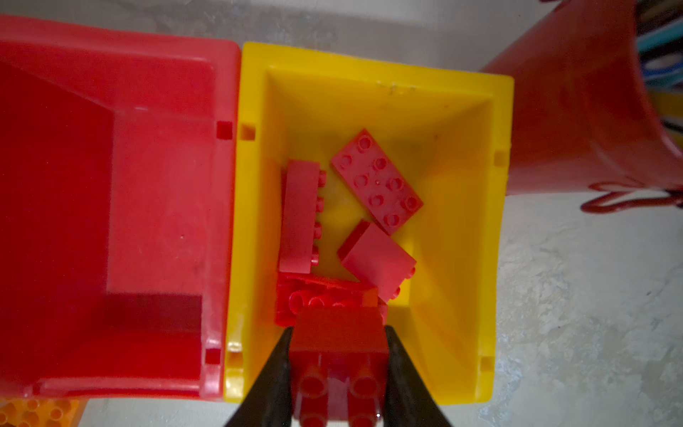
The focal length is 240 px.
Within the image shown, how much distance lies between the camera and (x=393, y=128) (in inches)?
6.15

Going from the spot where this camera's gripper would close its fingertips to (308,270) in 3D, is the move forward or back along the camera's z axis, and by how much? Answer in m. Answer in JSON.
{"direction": "forward", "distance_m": 0.052}

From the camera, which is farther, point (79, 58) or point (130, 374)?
point (130, 374)

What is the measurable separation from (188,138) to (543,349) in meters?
0.320

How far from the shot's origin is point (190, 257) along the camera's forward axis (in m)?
0.175

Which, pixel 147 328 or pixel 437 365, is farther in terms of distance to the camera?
pixel 147 328

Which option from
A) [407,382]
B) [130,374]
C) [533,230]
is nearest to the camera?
[407,382]

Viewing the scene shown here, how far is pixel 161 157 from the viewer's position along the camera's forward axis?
171mm

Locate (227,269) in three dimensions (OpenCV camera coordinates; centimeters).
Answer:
(-4.8, 2.4, 10.5)

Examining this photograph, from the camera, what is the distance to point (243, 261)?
10.4cm

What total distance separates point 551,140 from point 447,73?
0.055 m

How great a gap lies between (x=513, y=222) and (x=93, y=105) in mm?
310

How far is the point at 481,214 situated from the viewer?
0.114 meters

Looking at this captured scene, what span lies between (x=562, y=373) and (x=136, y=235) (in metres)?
0.352

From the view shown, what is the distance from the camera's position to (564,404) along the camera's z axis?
20.2 cm

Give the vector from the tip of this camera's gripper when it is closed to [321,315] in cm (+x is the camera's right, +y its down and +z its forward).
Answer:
(-0.5, -1.2, 0.0)

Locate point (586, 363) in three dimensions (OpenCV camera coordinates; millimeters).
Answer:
(211, 121, 203)

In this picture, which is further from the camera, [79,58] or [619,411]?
[619,411]

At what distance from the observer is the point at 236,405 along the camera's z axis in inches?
7.20

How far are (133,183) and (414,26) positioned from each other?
23.5 centimetres

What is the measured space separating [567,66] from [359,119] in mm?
92

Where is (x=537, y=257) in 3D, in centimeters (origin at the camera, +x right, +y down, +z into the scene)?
(16.3, 3.6, 19.6)

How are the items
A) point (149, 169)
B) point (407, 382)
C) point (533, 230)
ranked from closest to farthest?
point (407, 382), point (149, 169), point (533, 230)

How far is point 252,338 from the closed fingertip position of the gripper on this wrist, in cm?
4.0

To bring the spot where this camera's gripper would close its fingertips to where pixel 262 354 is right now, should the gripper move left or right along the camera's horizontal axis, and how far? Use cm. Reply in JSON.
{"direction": "left", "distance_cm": 3.7}

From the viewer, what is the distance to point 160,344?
6.33 inches

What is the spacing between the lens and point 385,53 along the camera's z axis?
0.185 meters
